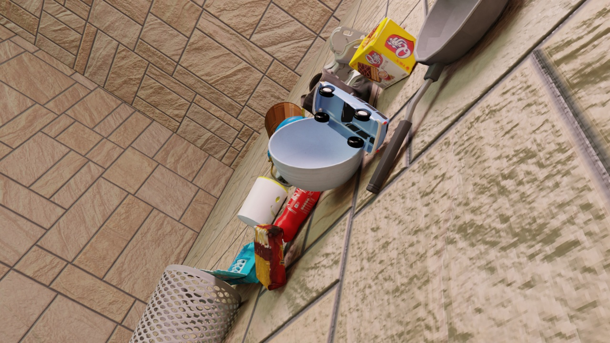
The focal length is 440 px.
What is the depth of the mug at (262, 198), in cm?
102.3
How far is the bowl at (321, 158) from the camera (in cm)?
68.5
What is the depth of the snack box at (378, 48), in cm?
75.5
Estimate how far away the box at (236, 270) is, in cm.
87.3
